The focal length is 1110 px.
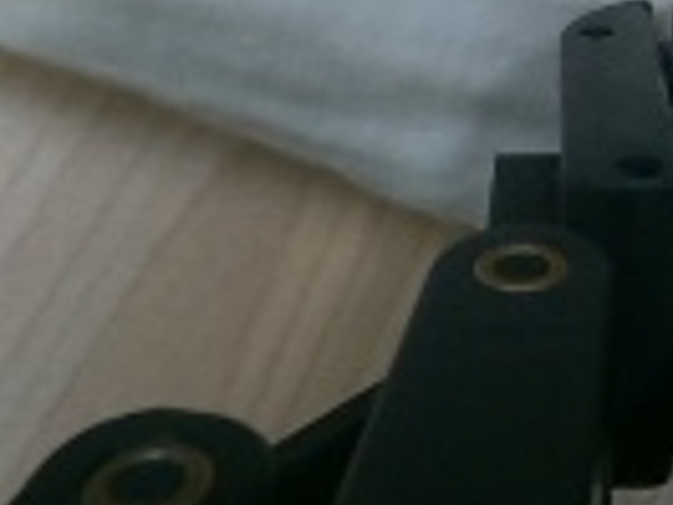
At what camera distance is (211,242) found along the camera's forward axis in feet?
0.37

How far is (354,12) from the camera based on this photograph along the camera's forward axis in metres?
0.09

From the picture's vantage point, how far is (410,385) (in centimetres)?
6.4

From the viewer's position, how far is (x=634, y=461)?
80mm

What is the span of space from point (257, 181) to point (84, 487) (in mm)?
52

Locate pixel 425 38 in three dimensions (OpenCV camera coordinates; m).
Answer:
(0.008, -0.018, 0.094)

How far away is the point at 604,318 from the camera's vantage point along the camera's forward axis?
0.07 meters

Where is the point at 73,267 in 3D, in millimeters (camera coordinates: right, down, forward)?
(-24, 1, 112)

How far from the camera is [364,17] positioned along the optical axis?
9.4cm

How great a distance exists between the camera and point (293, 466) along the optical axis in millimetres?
69

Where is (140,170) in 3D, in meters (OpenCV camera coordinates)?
(-0.018, -0.008, 0.114)

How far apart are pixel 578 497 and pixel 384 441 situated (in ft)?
0.04

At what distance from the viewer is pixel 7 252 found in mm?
113

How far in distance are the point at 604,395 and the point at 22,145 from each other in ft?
0.23

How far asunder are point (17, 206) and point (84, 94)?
12mm

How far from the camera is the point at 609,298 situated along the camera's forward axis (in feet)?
0.22
